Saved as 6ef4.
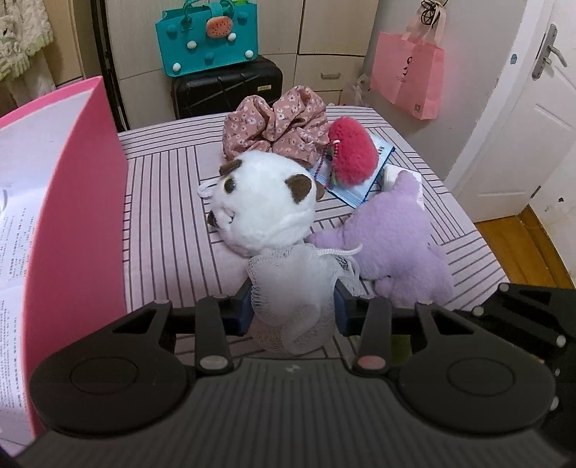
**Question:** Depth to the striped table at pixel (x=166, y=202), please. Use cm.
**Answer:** around 22.5 centimeters

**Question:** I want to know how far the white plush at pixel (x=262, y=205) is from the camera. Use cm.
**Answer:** around 15.5 centimeters

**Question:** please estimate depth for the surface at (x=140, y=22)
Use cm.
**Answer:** around 57.2 centimeters

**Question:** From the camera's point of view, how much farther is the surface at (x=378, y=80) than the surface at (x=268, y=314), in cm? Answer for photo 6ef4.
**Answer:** around 75.4 centimeters

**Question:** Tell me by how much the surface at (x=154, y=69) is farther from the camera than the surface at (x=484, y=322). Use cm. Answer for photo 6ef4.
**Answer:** around 61.3 centimeters

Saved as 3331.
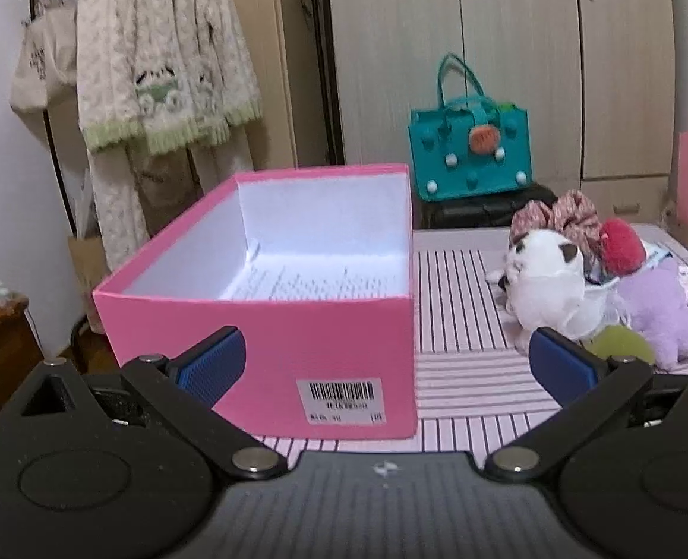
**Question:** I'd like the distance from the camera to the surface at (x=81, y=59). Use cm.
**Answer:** around 69.0 centimeters

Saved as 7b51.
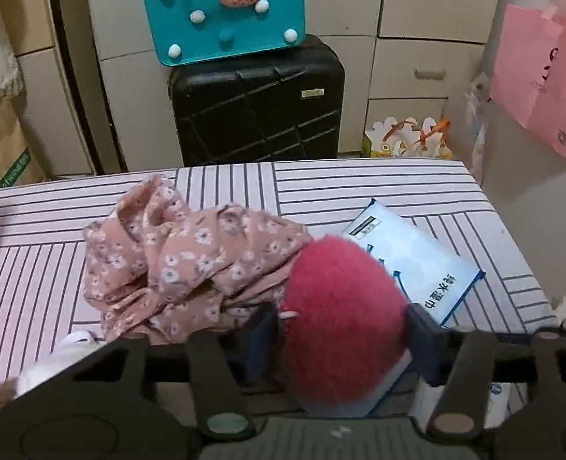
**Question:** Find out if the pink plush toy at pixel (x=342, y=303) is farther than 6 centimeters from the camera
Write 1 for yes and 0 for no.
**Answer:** 1

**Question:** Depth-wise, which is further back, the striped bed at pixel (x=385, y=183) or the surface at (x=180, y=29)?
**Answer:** the surface at (x=180, y=29)

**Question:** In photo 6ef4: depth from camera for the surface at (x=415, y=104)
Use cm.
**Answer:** around 74.9 centimeters

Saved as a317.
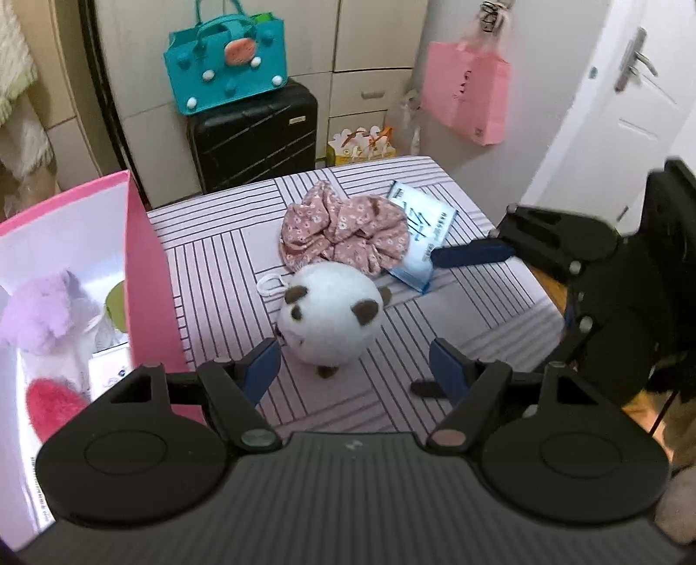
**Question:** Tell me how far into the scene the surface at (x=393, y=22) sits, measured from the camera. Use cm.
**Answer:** around 84.6 centimeters

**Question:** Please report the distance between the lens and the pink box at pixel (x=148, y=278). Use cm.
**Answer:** around 18.7 centimeters

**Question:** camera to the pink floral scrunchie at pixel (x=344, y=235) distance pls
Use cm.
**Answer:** around 24.8 centimeters

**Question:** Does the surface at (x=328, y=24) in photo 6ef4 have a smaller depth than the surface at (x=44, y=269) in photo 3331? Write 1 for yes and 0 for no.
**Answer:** 1

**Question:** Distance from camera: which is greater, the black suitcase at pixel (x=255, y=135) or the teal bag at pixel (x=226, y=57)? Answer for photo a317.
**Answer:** the black suitcase

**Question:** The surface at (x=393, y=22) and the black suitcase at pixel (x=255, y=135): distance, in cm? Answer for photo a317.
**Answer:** around 62.5 centimeters

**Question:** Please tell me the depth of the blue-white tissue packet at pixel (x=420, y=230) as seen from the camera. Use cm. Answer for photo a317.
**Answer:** around 31.6 centimeters

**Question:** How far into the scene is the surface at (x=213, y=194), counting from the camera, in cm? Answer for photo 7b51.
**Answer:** around 25.4 centimeters

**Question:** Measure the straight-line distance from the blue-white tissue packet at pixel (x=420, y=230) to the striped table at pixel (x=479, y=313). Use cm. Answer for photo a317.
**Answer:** around 9.9 centimeters

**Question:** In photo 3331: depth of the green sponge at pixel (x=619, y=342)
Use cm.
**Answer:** around 27.1 centimeters

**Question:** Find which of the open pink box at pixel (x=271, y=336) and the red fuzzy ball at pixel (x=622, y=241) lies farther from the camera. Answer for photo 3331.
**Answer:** the red fuzzy ball

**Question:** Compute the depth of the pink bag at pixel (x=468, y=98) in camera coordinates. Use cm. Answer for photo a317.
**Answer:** around 79.2 centimeters

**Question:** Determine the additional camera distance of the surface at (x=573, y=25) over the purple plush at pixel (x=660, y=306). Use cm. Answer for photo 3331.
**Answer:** around 64.7 centimeters

